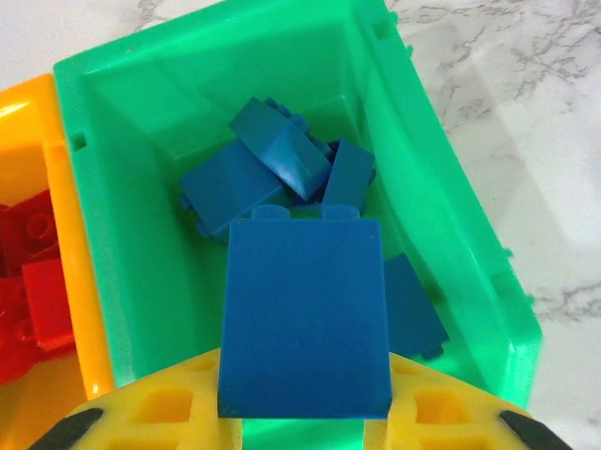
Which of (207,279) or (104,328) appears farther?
(207,279)

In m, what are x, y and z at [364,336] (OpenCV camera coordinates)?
(0.012, 0.021, 0.071)

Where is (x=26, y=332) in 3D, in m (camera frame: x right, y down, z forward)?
(-0.118, 0.046, 0.159)

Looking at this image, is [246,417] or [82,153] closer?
[246,417]

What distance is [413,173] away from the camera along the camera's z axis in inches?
5.06

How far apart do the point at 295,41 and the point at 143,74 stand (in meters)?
0.061

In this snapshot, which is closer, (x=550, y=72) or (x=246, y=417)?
(x=246, y=417)

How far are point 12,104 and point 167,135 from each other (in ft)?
0.205

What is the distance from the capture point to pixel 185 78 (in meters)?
0.152

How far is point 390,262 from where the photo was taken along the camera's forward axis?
15.3cm

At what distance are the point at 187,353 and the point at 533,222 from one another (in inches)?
6.68

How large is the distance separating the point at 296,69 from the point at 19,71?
0.194 metres

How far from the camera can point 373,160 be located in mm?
171

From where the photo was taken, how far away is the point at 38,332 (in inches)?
5.54

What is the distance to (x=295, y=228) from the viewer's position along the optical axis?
3.09 inches

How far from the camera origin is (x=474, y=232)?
10.9cm

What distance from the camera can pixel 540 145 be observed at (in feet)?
0.619
